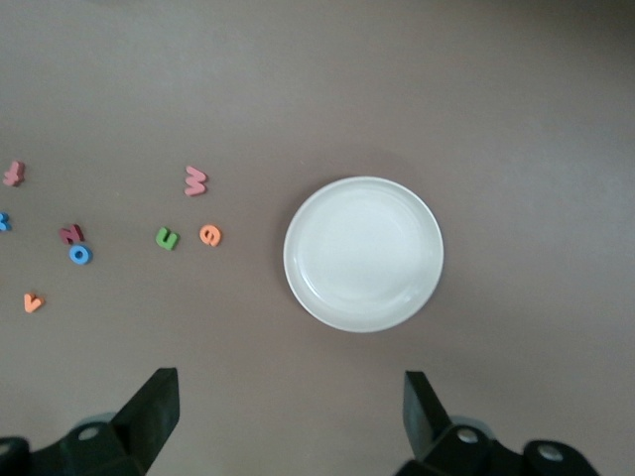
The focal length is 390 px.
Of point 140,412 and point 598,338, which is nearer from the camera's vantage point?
point 140,412

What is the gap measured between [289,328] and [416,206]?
0.234 m

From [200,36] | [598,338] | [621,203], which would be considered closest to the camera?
[200,36]

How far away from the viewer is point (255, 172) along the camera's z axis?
1.583 feet

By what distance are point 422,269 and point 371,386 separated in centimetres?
18.5

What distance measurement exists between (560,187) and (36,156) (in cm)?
66.4

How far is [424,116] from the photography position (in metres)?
0.466

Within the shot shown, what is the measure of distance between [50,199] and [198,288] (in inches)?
8.73

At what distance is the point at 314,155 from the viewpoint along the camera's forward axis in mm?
477

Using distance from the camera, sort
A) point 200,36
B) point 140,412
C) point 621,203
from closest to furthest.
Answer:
point 140,412, point 200,36, point 621,203

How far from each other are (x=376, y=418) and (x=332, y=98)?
1.453 feet

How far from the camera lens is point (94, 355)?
21.19 inches

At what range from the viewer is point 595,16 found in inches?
17.39

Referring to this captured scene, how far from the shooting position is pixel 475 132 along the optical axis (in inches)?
18.47

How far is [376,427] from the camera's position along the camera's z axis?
0.553 metres

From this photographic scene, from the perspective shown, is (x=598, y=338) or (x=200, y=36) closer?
(x=200, y=36)

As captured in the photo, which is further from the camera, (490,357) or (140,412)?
(490,357)

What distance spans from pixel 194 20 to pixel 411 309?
1.445 feet

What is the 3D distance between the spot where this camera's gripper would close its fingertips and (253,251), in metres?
0.351

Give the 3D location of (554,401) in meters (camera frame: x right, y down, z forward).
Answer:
(0.332, 0.230, 0.540)

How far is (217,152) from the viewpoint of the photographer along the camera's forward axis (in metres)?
0.478

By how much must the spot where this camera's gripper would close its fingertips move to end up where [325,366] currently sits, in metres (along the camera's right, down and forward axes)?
(0.019, 0.117, 0.372)

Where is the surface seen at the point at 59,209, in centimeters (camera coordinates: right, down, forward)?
(-34.0, -3.9, 49.5)

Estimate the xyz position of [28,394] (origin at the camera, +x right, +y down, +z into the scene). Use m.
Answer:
(-0.423, 0.225, 0.552)

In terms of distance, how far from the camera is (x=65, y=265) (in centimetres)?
51.0

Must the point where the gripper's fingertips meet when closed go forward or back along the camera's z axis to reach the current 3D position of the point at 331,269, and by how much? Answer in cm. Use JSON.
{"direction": "forward", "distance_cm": 33.7}

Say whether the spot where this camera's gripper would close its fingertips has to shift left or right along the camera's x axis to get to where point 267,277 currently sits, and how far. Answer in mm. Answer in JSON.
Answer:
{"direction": "left", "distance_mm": 59}
